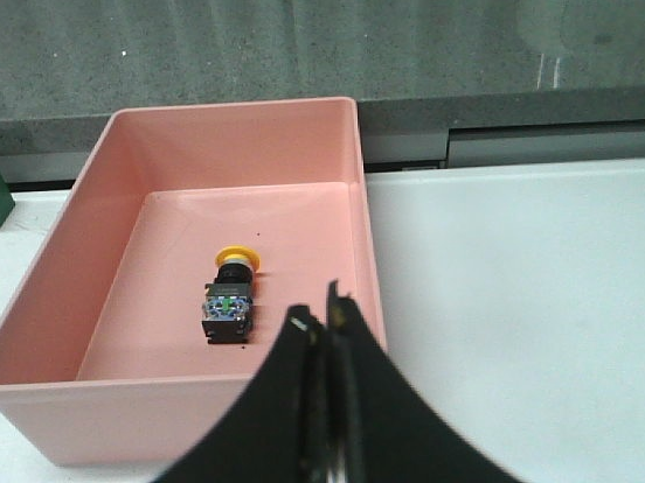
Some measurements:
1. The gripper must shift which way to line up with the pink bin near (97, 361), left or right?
Left.
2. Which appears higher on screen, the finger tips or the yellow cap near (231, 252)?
The yellow cap near (231, 252).
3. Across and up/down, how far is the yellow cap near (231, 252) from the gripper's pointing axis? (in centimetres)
Left 7.5 centimetres, down 15.2 centimetres.
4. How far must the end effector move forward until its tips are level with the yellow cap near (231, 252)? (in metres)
About 0.342 metres.
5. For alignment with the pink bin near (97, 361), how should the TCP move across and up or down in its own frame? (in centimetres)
Left 17.2 centimetres, down 21.1 centimetres.
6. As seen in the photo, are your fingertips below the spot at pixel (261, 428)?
No.
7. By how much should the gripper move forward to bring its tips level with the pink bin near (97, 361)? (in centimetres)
About 27.5 centimetres.
